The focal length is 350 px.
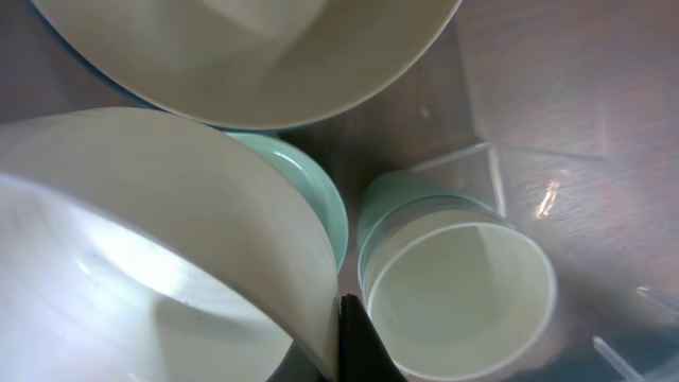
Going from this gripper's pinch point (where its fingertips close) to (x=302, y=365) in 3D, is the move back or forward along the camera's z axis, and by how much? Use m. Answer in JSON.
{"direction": "back", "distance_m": 0.036}

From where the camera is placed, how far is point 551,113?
0.252 m

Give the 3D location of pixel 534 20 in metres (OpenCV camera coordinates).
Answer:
(0.131, -0.116, 0.231)

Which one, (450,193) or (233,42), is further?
(450,193)

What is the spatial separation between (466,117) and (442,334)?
151mm

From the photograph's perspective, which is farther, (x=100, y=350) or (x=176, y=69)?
(x=176, y=69)

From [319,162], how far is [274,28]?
0.093 meters

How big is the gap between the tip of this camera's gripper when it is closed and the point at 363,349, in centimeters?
3.2

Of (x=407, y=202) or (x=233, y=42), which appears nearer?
(x=407, y=202)

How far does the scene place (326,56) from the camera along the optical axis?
18.6cm

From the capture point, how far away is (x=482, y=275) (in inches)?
7.05

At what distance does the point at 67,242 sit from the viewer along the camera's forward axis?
4.47 inches

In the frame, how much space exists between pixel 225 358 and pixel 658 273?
37.2 centimetres

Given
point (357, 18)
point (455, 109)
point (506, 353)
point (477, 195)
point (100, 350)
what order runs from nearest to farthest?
point (100, 350), point (506, 353), point (357, 18), point (455, 109), point (477, 195)

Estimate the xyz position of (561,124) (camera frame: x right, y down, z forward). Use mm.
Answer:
(165, -50, 255)

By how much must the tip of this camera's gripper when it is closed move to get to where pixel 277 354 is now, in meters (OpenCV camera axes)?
(-0.022, 0.026, 0.030)

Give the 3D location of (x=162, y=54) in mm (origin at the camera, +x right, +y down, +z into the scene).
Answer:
(-91, -70, 175)

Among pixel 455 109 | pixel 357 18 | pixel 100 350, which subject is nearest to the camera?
pixel 100 350

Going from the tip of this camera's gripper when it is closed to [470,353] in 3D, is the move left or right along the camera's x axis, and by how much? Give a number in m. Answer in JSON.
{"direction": "right", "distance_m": 0.062}

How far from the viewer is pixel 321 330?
0.071 metres

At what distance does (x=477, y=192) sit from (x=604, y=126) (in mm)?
106

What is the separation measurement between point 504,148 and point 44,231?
0.266m

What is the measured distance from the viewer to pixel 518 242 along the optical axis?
0.490 ft

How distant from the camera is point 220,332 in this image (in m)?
0.132

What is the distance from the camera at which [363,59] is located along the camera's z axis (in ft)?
0.558

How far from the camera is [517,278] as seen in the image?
16.2 cm

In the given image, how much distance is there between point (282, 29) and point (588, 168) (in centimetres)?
25.0
